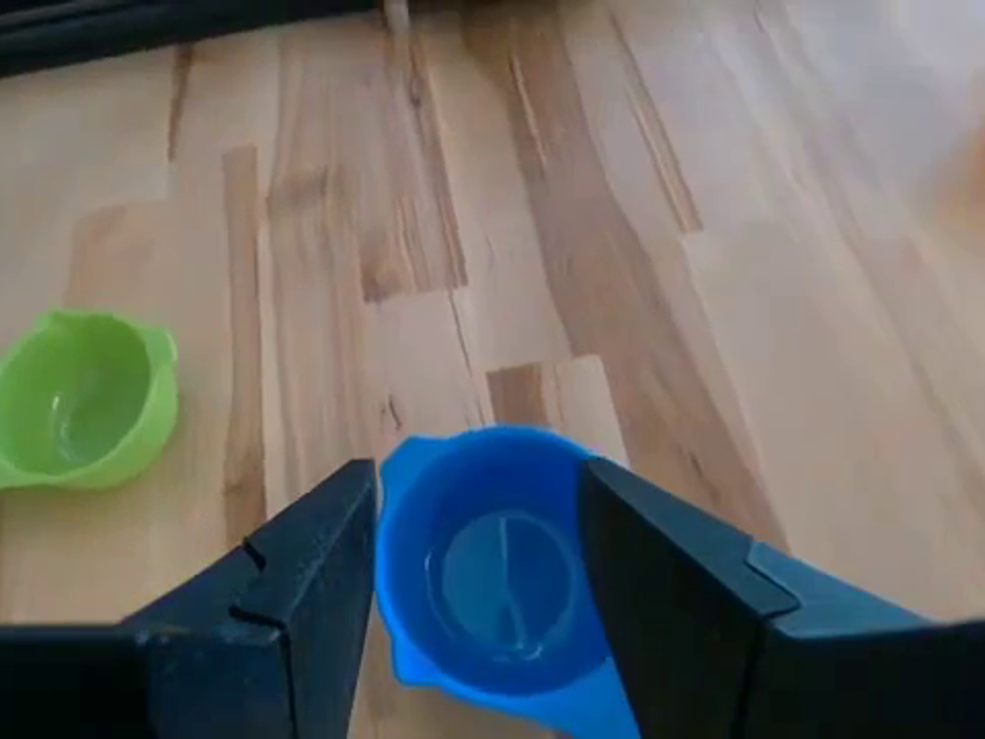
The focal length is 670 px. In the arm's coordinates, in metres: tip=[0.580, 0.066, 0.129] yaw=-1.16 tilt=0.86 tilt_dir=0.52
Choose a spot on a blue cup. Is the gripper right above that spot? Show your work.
Blue cup: pixel (493, 565)
Spot straight below the gripper: (500, 604)
Gap right in the image ≈ -0.001 m
Gap up in the image ≈ 0.012 m
Image right, in the arm's axes = (cos(yaw), sin(yaw)) = (cos(-1.16), sin(-1.16)) = (0.399, -0.917)
Image up, in the arm's axes = (-sin(yaw), cos(yaw)) = (0.917, 0.399)
Move = gap right · image right + gap up · image up = -0.001 · (0.399, -0.917) + 0.012 · (0.917, 0.399) = (0.011, 0.006) m
Target = tip + move = (0.580, 0.066) + (0.011, 0.006) = (0.591, 0.072) m
Length of the move = √(0.011² + 0.006²) = 0.013 m
Lined up (within 0.02 m)? 0.013 < 0.02, so yes
